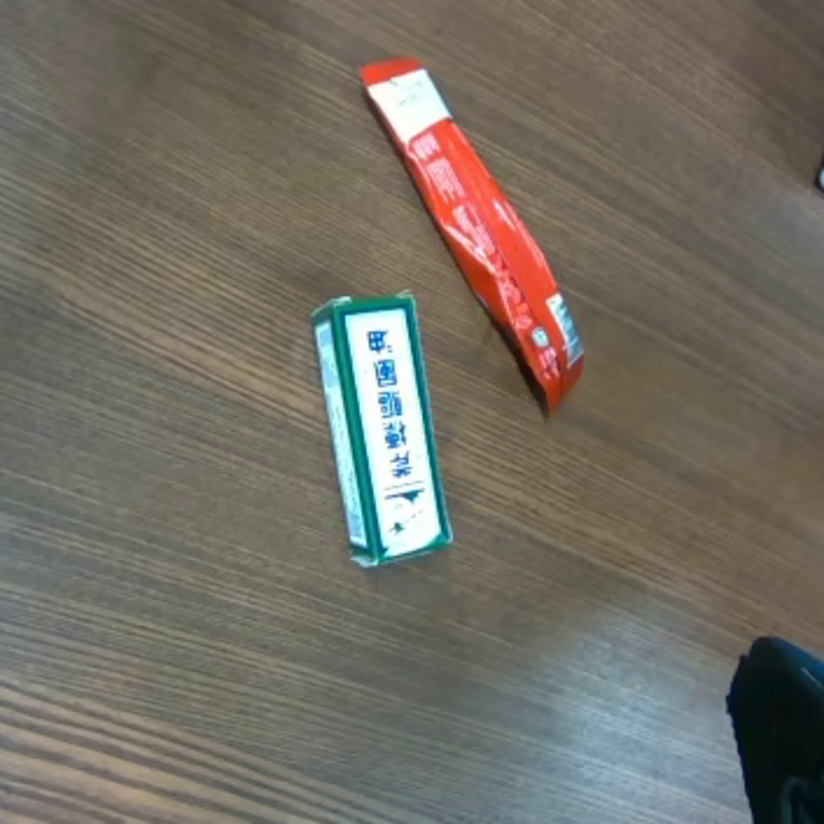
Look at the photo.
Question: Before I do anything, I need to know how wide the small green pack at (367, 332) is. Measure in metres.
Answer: Edge to edge, the small green pack at (367, 332) spans 0.036 m.

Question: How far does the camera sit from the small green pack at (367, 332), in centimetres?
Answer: Relative to the camera, the small green pack at (367, 332) sits at a depth of 27.1 cm.

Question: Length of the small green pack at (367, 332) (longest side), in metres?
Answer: In the real world, the longest dimension of the small green pack at (367, 332) is about 0.092 m.

